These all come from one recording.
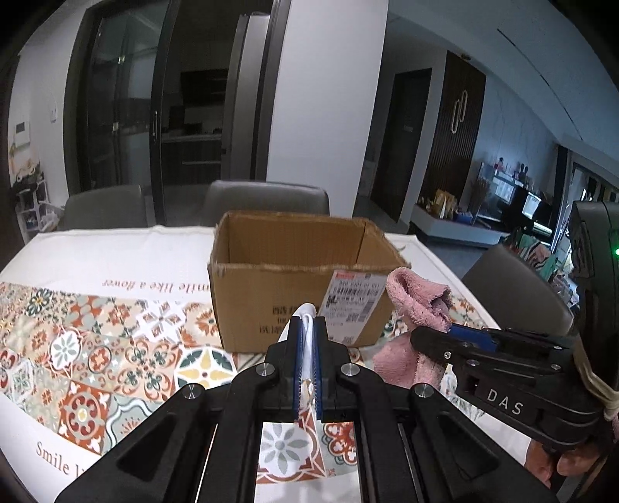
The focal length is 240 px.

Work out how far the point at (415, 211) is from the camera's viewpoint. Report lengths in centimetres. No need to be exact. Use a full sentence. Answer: Seen from the camera, the point at (415, 211) lies at a depth of 239 cm.
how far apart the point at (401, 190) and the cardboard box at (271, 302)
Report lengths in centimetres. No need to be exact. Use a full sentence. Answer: The estimated distance from the cardboard box at (271, 302) to the point at (401, 190) is 293 cm.
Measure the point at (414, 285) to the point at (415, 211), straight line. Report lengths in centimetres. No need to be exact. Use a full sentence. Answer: Going straight from the point at (414, 285) to the point at (415, 211) covers 255 cm.
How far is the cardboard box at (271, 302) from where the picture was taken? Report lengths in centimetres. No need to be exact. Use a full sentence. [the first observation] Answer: Relative to the camera, the cardboard box at (271, 302) sits at a depth of 26 cm.
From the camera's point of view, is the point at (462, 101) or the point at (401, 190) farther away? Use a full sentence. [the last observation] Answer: Of the point at (401, 190) and the point at (462, 101), the more remote from the camera is the point at (401, 190).
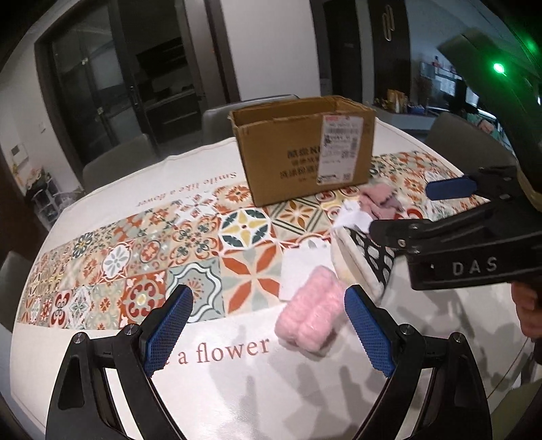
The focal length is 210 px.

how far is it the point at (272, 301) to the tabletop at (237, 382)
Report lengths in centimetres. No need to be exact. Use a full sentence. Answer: Measured in 3D, the distance from the point at (272, 301) to the tabletop at (237, 382) is 11 cm.
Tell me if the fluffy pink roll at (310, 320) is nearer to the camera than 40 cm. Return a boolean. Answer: true
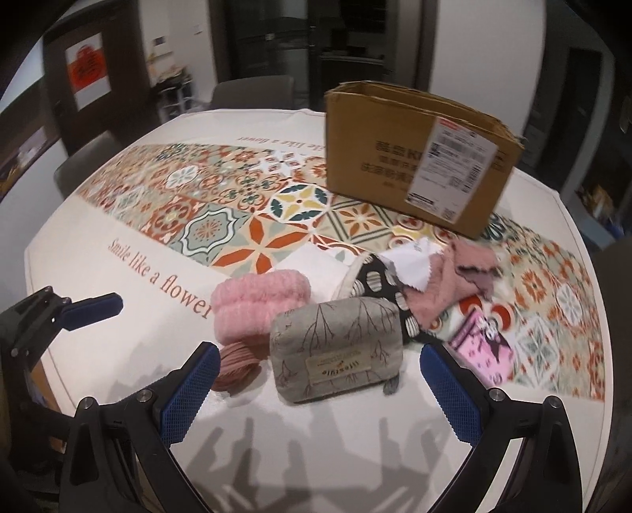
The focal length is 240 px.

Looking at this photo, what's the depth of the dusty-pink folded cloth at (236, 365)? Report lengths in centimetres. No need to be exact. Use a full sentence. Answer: From where the picture was taken, the dusty-pink folded cloth at (236, 365) is about 17 cm away.
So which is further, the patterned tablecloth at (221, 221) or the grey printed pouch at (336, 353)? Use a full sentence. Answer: When the patterned tablecloth at (221, 221) and the grey printed pouch at (336, 353) are compared by camera distance, the farther is the patterned tablecloth.
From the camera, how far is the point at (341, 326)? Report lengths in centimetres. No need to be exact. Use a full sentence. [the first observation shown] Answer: Measured from the camera, the point at (341, 326) is 30 cm away.
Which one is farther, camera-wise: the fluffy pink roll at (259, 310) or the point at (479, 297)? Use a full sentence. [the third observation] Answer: In terms of distance to the camera, between the fluffy pink roll at (259, 310) and the point at (479, 297) the larger belongs to the point at (479, 297).
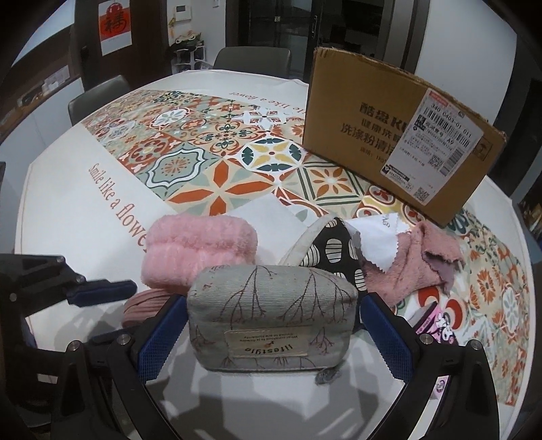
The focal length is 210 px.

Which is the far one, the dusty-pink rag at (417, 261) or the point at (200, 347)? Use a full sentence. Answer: Comparing how far the dusty-pink rag at (417, 261) and the point at (200, 347) are from the camera, the farther is the dusty-pink rag at (417, 261).
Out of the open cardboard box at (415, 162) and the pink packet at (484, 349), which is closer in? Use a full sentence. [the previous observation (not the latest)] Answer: Of the open cardboard box at (415, 162) and the pink packet at (484, 349), the camera is closer to the pink packet.
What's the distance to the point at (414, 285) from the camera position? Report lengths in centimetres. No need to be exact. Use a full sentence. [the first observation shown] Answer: The estimated depth of the point at (414, 285) from the camera is 17 cm.
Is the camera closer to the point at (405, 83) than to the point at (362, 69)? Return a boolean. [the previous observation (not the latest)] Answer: true
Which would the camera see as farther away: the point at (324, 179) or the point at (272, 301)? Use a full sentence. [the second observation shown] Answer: Between the point at (272, 301) and the point at (324, 179), the one that lies farther from the camera is the point at (324, 179).
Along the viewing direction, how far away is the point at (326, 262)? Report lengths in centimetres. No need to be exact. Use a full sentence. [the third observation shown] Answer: In camera coordinates, the point at (326, 262) has a depth of 26 cm.
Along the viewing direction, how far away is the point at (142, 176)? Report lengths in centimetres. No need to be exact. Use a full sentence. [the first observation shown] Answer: Looking through the camera, the point at (142, 176) is about 134 cm away.
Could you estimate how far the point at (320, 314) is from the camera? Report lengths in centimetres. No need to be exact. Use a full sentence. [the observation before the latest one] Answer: The depth of the point at (320, 314) is 15 cm.
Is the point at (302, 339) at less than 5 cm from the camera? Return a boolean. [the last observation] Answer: false
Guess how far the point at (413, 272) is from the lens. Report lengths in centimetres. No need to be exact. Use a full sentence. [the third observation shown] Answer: The camera is separated from the point at (413, 272) by 23 cm.
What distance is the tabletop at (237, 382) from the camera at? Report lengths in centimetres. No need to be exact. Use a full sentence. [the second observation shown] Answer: The tabletop at (237, 382) sits 18 cm from the camera.
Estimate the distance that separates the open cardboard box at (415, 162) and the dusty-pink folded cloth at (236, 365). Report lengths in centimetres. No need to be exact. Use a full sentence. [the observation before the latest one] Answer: Going straight from the open cardboard box at (415, 162) to the dusty-pink folded cloth at (236, 365) covers 27 cm.
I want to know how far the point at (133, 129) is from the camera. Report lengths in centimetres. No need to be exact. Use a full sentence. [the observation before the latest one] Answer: The picture puts the point at (133, 129) at a depth of 130 cm.
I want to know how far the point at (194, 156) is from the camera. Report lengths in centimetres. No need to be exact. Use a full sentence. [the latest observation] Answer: The z-distance from the camera to the point at (194, 156) is 26 cm.
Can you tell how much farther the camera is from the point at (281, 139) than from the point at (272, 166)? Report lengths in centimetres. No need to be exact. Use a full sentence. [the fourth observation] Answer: How much farther the point at (281, 139) is than the point at (272, 166) from the camera: 4 cm.
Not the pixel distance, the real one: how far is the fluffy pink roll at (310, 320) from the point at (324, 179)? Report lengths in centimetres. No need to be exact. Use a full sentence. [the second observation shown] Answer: The Euclidean distance from the fluffy pink roll at (310, 320) to the point at (324, 179) measures 25 cm.
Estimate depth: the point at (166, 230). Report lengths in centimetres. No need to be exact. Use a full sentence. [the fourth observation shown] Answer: The camera sees the point at (166, 230) at a depth of 13 cm.
